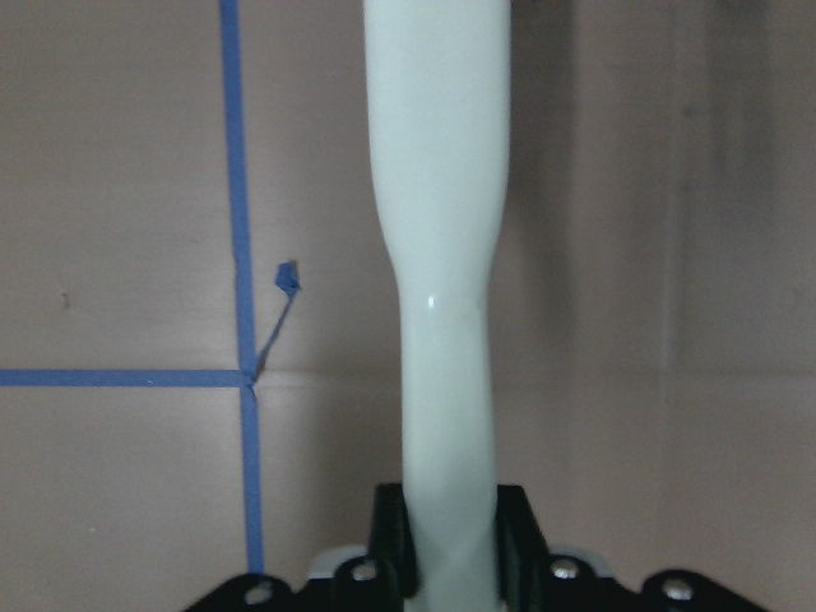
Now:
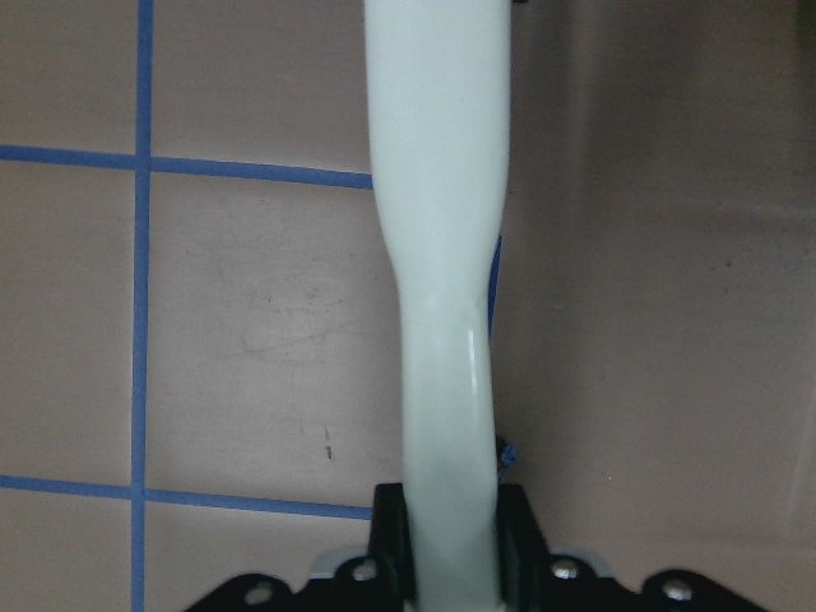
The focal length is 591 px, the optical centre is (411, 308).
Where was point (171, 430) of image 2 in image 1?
out of view
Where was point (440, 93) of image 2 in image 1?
moved
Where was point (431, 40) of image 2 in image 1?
moved
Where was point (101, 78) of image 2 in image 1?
out of view
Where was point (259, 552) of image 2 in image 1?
[83, 435]
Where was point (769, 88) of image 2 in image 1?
out of view
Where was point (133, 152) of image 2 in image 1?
out of view
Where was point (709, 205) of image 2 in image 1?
out of view
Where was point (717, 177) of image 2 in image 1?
out of view
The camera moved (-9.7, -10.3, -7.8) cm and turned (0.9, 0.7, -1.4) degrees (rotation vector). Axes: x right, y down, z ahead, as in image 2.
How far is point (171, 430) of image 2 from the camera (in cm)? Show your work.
Match in image 1: out of view, so can't triangulate
Depth by eye: about 42.8 cm
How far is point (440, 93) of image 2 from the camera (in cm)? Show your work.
Match in image 1: it moved, so can't triangulate
Depth by eye: about 15.0 cm
